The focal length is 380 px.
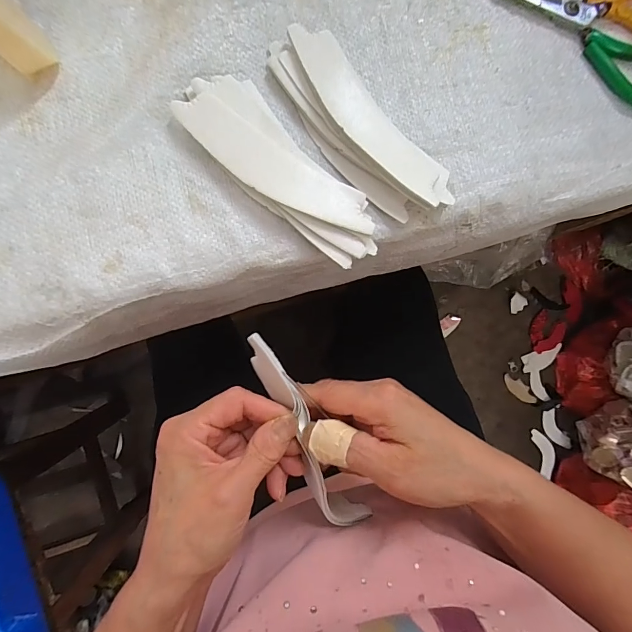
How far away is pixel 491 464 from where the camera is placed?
0.683 ft

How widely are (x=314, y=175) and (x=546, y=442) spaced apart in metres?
1.067

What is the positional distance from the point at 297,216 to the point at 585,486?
1054mm

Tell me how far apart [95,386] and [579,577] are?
985 mm

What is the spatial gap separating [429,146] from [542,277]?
92.8 centimetres

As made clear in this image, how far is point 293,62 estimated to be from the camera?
0.266 meters

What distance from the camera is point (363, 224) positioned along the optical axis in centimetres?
25.5

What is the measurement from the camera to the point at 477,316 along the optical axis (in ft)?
3.295

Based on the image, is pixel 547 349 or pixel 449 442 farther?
pixel 547 349

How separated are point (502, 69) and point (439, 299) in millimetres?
743

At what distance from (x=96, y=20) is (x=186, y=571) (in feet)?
1.179

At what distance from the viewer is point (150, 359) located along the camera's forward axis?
90.0 cm

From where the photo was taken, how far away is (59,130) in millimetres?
262

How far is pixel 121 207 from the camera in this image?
26.1 centimetres

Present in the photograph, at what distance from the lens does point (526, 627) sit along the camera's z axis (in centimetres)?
17.5

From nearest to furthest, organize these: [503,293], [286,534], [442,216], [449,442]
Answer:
[449,442]
[286,534]
[442,216]
[503,293]

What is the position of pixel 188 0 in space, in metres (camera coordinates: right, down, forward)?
(-0.091, -0.227, 0.272)

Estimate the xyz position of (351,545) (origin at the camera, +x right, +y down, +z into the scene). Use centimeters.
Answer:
(2.2, 14.1, 23.2)

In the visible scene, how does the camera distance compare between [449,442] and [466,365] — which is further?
[466,365]

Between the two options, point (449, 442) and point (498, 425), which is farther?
point (498, 425)

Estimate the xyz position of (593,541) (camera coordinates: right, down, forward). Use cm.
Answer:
(15.9, 12.9, 21.6)

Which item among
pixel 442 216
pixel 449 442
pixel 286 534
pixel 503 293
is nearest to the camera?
pixel 449 442

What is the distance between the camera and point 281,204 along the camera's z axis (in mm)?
254
